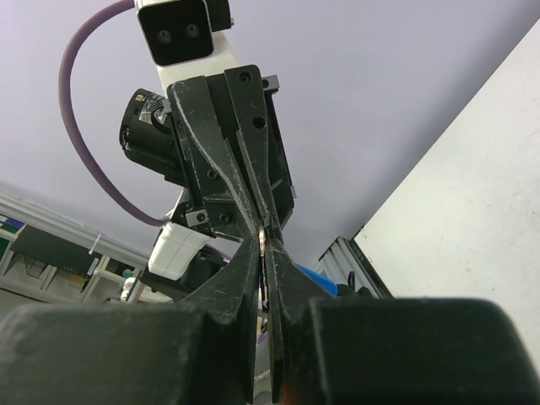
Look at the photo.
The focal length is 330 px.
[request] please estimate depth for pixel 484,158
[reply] around 62.7 cm
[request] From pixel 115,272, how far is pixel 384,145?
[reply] around 238.3 cm
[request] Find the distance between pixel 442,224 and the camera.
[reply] around 64.1 cm
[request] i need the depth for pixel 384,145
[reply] around 79.4 cm
